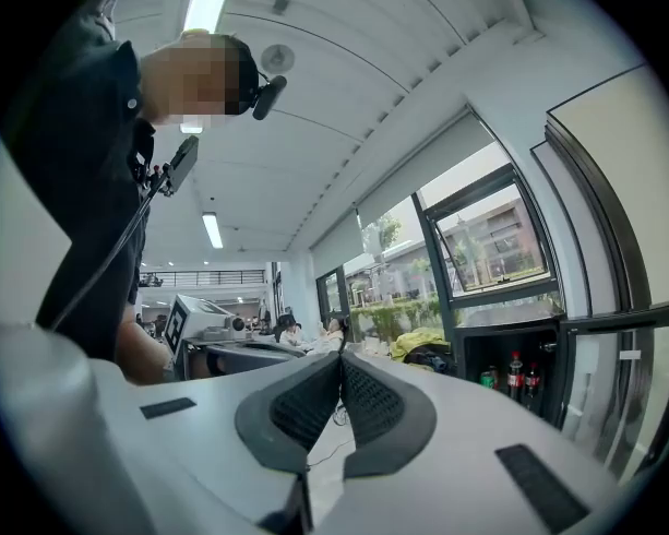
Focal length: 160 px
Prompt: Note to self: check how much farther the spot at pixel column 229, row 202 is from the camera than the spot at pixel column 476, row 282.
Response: The gap is 1.06 meters.

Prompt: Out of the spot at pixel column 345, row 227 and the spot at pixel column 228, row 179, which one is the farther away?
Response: The spot at pixel column 345, row 227, by depth.

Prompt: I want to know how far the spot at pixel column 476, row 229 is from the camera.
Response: 1.11 meters, roughly.

